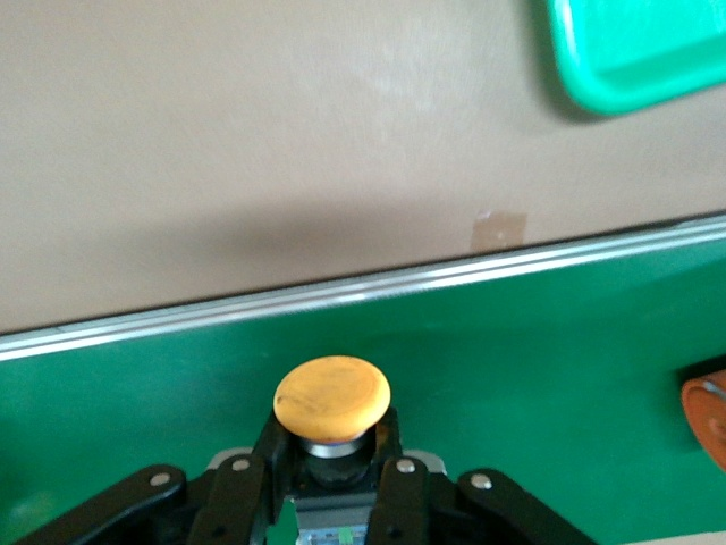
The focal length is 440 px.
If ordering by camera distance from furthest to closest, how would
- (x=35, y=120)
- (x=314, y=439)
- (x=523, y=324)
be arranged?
(x=35, y=120), (x=523, y=324), (x=314, y=439)

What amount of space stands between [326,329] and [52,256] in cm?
17.5

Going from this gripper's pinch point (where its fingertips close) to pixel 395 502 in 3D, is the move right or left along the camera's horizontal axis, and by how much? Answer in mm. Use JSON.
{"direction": "right", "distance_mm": 17}

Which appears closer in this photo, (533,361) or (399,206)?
(533,361)

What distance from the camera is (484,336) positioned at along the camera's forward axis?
0.185 metres

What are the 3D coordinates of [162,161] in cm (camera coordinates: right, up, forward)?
(-10.8, 6.0, 23.2)

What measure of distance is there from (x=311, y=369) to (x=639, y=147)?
208 millimetres

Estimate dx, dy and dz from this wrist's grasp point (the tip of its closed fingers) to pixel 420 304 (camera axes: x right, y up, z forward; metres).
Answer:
(0.033, 0.047, 0.017)

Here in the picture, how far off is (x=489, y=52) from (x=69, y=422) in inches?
10.32

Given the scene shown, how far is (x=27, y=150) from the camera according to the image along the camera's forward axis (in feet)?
0.751

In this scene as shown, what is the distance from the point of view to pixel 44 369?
18.5 centimetres

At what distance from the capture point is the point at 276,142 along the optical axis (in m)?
0.230

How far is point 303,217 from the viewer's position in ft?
0.789

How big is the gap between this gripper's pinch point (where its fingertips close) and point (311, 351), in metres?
0.037

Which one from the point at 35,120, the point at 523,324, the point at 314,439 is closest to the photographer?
the point at 314,439

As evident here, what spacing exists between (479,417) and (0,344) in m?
0.212

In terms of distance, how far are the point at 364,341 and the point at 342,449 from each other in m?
0.056

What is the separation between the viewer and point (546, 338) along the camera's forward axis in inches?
7.29

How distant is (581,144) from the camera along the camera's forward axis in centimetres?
23.0

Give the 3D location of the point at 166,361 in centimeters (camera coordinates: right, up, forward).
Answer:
(-8.5, -3.7, 18.5)

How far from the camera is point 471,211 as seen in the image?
0.240 m

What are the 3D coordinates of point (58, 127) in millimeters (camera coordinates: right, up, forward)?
(-160, 76, 226)

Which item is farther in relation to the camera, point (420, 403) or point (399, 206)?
point (399, 206)

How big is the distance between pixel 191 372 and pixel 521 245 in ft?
0.596

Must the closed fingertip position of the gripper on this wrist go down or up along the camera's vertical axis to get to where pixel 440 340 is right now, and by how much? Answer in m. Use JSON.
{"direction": "up", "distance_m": 0.032}

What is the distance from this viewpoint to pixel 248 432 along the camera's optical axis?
0.195m

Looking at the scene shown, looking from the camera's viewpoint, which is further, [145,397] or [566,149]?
[566,149]
